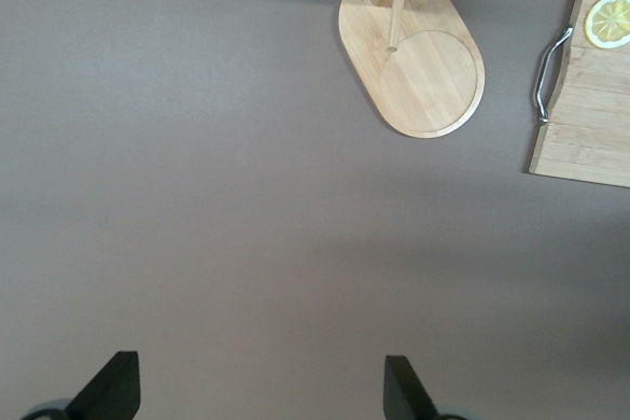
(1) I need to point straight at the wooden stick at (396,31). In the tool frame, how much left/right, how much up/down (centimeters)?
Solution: 10.4 centimeters to the right, 20.8 centimeters up.
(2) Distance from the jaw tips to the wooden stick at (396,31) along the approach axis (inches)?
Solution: 8.5 inches.
